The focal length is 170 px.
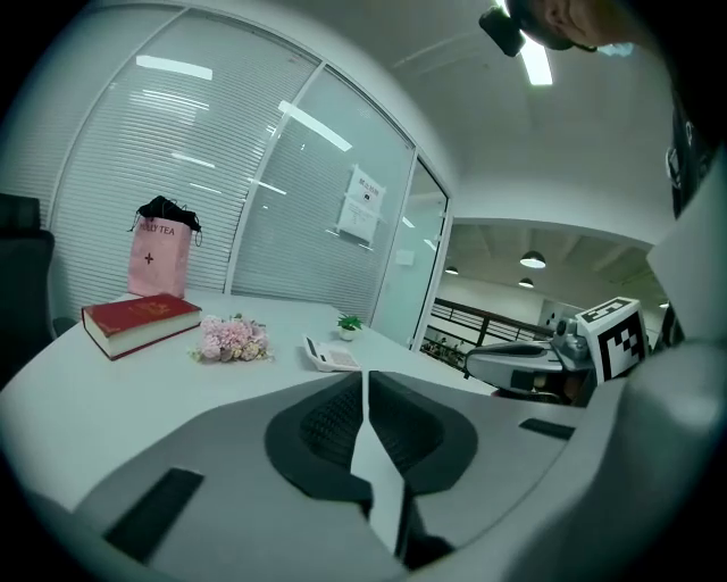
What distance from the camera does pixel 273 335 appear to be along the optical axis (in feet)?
1.596

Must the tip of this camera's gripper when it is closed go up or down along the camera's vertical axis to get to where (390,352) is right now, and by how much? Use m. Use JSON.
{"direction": "down", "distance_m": 0.177}

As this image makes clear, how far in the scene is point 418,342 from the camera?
7.357 ft

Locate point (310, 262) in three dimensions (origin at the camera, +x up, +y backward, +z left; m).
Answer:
(0.179, -1.033, 0.327)

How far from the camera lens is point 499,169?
1747mm

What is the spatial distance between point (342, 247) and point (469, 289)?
17.566 ft

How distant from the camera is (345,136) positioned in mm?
949

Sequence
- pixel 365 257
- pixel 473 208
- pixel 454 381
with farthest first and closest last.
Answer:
pixel 473 208
pixel 365 257
pixel 454 381

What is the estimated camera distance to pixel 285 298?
38.51 inches

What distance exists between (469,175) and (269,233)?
279.8 cm

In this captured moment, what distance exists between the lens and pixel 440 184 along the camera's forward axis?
6.100 feet

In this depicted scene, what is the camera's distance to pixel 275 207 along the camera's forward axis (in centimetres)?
81.7

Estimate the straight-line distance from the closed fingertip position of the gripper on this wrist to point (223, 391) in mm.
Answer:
294

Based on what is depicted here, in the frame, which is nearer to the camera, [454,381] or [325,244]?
[454,381]

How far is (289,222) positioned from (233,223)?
0.977 feet

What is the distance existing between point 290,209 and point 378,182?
2.491 feet

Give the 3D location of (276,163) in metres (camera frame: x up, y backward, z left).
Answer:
(0.694, -0.747, 0.470)

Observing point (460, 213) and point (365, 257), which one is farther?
point (460, 213)

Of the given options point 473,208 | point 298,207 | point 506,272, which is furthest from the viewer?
point 506,272

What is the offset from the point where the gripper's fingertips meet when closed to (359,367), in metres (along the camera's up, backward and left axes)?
(-0.155, -0.330, 0.018)

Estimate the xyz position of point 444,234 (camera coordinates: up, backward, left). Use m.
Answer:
(0.755, -2.122, -1.093)

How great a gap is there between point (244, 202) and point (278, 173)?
25.3cm

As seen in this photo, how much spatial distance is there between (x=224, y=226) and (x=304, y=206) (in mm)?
455

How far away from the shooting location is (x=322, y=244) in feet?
3.464

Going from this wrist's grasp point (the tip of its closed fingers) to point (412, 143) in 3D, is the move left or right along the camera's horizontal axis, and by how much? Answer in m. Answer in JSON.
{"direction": "right", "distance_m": 0.479}

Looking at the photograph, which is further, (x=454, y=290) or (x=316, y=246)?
(x=454, y=290)

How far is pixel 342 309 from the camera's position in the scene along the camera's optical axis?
128.6 centimetres
